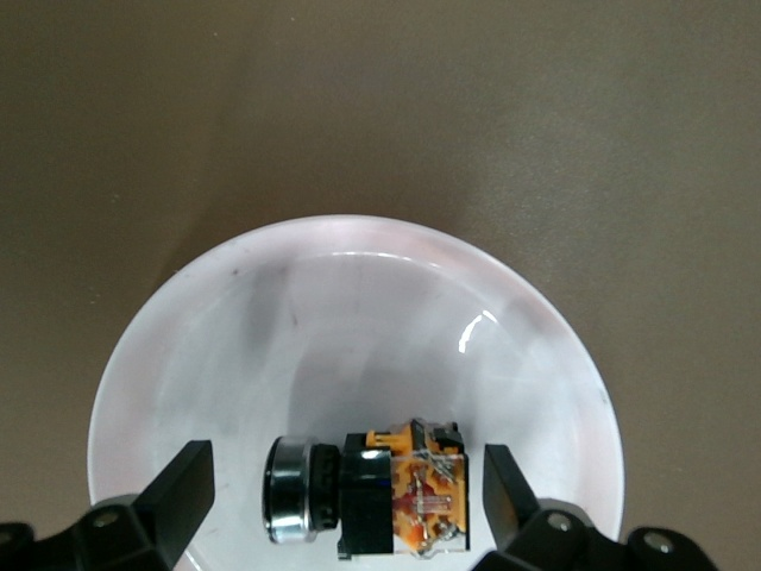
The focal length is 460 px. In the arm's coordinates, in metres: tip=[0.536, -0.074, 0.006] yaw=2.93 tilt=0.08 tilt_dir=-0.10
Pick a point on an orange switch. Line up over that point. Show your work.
Orange switch: at (381, 491)
Spot straight below the gripper: (353, 454)
Offset right in the image ≈ 0.011 m
Offset up in the image ≈ -0.004 m
Image right, in the arm's axes = (cos(yaw), sin(yaw)) = (cos(2.93), sin(2.93)) = (-0.978, 0.210)
Image up, in the arm's axes = (-sin(yaw), cos(yaw)) = (-0.210, -0.978)
Move = offset right · image right + offset up · image up = 0.011 · (-0.978, 0.210) + (-0.004) · (-0.210, -0.978) = (-0.010, 0.006) m
New position = tip + move = (0.536, -0.074) + (-0.010, 0.006) = (0.526, -0.068) m
Length of the move = √((-0.010)² + 0.006²) = 0.012 m
Lined up before the move (within 0.02 m)? 0.012 < 0.02, so yes
